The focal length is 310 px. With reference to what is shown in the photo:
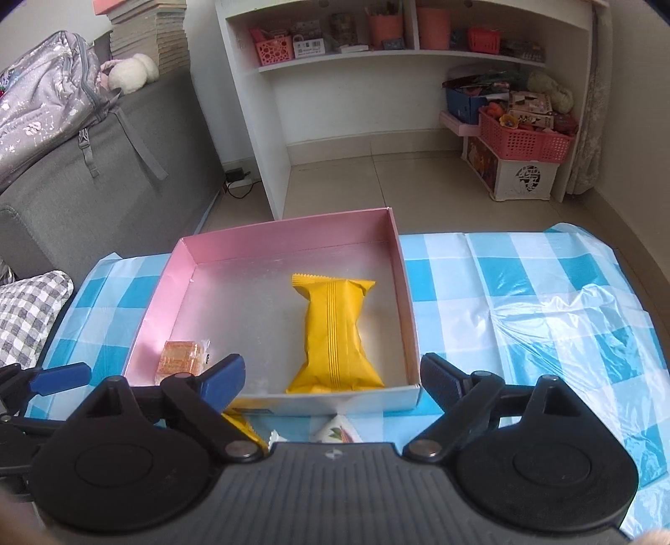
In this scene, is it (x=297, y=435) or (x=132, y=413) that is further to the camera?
(x=297, y=435)

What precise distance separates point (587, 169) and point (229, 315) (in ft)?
3.541

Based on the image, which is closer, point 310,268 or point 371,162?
point 310,268

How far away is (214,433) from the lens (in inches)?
2.38

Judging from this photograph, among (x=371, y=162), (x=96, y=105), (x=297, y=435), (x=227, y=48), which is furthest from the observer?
(x=371, y=162)

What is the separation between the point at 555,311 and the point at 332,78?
104.3 centimetres

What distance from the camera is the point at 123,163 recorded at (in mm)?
535

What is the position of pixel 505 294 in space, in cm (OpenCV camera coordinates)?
(17.1, 0.9, 27.5)

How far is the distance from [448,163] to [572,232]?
33.33 inches

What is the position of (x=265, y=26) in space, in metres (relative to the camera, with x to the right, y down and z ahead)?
(-0.197, -0.761, 0.665)

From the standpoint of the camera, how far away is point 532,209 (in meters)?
0.840

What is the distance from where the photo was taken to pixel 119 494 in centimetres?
3.5

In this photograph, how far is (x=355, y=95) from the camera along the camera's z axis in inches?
38.89

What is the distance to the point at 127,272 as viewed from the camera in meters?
0.384

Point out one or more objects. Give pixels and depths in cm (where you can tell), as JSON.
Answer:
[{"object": "pink box", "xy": [289, 229], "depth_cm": 33.7}, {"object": "grey sofa", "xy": [84, 176], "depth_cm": 42.2}, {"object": "orange clear-wrapped cracker pack", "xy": [181, 357]}, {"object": "yellow snack bag", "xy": [333, 333], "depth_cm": 22.7}]

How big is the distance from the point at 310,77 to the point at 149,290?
0.951 m

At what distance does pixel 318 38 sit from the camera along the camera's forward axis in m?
0.731

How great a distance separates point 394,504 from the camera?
0.135 ft
